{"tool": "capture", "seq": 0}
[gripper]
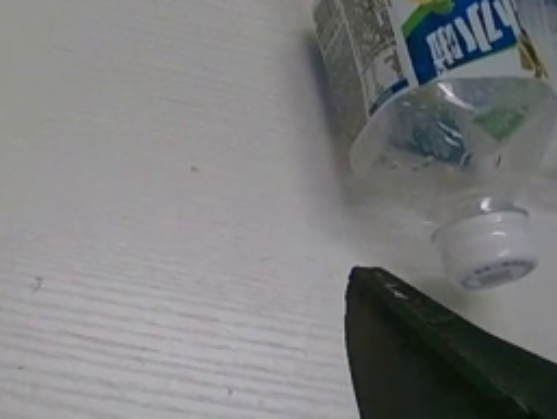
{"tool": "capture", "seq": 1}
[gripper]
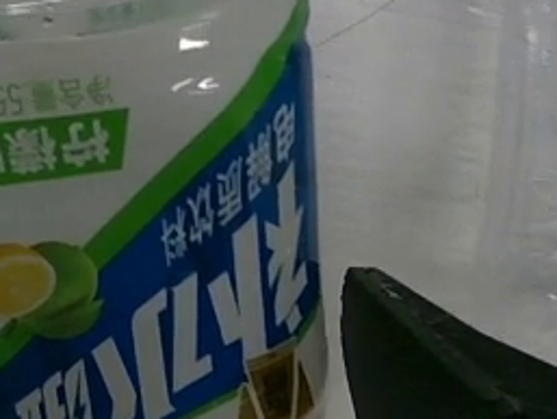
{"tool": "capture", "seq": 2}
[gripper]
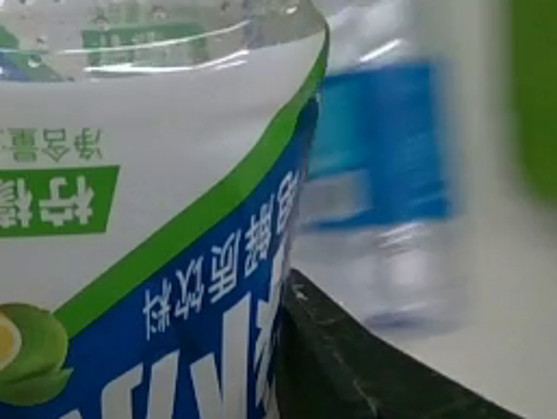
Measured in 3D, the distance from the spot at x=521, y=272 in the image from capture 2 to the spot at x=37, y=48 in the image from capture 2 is 14 in.
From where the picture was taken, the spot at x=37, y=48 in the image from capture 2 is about 4 in away.
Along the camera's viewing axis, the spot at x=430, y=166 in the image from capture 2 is 13 in out.
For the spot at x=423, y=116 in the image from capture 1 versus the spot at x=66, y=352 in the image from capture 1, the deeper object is the spot at x=423, y=116 in the image from capture 1.
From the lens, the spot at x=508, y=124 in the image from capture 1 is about 8 in away.
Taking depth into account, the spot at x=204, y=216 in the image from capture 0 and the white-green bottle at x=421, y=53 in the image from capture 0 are 4 in apart.
